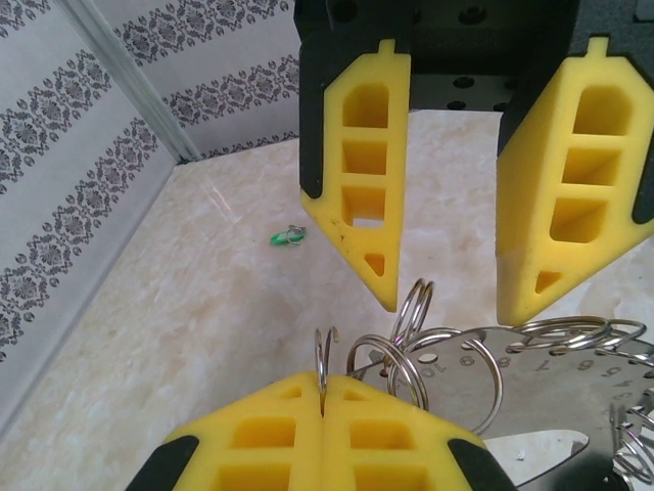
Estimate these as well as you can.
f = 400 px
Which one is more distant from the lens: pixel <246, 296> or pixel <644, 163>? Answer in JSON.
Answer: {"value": "pixel <246, 296>"}
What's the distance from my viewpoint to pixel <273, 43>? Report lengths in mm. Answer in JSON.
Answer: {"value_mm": 648}
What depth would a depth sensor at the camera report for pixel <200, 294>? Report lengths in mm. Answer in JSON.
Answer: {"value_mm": 515}
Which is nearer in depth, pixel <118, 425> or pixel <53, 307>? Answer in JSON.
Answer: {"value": "pixel <118, 425>"}
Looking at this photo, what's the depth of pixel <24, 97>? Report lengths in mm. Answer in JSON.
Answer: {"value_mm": 580}
